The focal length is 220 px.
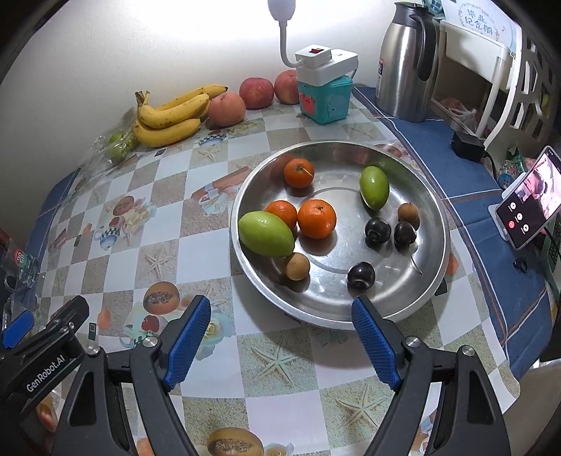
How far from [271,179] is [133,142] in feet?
1.25

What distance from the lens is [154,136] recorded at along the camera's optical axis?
13.53 inches

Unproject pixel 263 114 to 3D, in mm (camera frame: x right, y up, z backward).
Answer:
(-32, 249, -372)

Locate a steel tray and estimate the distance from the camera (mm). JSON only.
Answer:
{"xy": [414, 298], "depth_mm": 156}

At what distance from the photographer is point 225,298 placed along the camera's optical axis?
0.20 metres

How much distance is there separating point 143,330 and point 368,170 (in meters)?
0.32

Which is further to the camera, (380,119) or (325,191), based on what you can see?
(380,119)

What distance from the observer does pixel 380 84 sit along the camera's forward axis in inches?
12.79

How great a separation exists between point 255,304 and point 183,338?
125 millimetres

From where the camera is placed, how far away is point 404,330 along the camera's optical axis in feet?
0.55

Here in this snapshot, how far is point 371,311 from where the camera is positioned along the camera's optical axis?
0.09m

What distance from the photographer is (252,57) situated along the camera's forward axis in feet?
1.15

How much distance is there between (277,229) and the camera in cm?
18.3

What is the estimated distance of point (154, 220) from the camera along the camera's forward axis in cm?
26.7

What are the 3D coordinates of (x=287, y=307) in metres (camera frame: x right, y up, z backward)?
(0.006, -0.052, -0.163)

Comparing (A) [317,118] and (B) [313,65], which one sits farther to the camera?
(A) [317,118]

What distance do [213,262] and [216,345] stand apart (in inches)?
3.48
